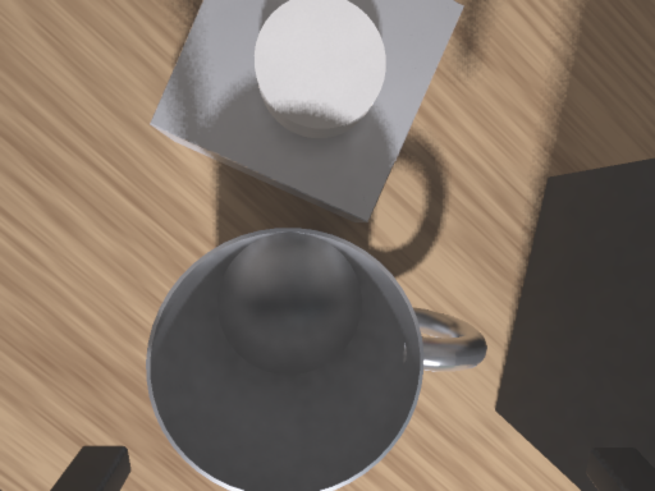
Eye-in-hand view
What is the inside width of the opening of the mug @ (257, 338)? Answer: approximately 7 cm
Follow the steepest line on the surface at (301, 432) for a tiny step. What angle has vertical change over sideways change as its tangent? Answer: approximately 89 deg
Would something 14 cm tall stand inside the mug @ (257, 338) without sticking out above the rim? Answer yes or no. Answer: no
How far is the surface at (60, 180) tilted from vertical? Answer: approximately 90 deg
